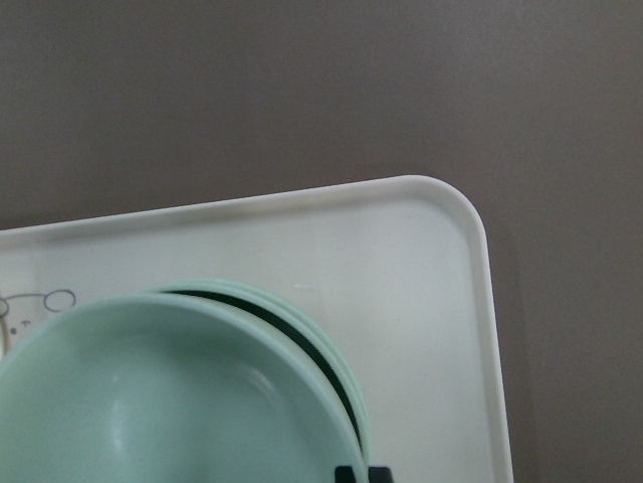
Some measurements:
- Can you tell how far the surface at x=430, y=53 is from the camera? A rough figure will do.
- It's 0.23 metres away.
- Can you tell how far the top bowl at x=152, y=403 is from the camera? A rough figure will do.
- It's 0.20 metres away.
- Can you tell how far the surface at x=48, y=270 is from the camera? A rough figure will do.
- It's 0.25 metres away.
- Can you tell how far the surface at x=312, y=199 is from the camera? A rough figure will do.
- It's 0.23 metres away.
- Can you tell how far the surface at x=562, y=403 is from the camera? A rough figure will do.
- It's 0.23 metres away.
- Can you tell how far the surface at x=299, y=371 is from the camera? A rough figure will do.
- It's 0.20 metres away.
